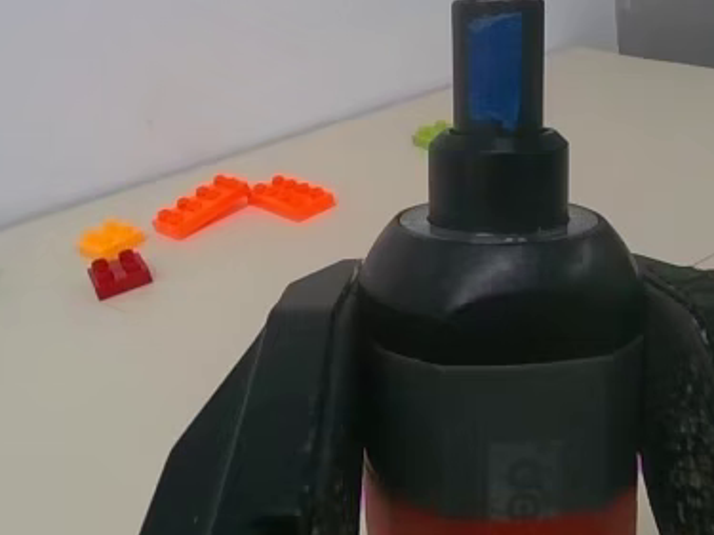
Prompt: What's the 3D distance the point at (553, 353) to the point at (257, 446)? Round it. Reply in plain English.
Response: The direct distance between the point at (553, 353) and the point at (257, 446) works out to 3 centimetres.

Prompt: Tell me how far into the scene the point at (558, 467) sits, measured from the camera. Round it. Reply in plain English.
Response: Seen from the camera, the point at (558, 467) lies at a depth of 8 centimetres.

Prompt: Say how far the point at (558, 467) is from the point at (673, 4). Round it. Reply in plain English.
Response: distance from the point at (558, 467) to the point at (673, 4) is roughly 78 centimetres

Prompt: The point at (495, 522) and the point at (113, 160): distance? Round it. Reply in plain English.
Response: Going straight from the point at (495, 522) to the point at (113, 160) covers 57 centimetres.

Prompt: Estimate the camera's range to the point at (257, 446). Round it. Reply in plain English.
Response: In this image, the depth of the point at (257, 446) is roughly 7 centimetres.

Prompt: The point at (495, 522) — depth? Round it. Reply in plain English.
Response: From the viewpoint of this photo, the point at (495, 522) is 8 centimetres away.

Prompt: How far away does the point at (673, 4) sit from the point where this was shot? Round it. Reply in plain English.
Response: The estimated depth of the point at (673, 4) from the camera is 73 centimetres.

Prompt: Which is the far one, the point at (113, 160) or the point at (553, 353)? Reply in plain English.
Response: Of the point at (113, 160) and the point at (553, 353), the one farther from the camera is the point at (113, 160).

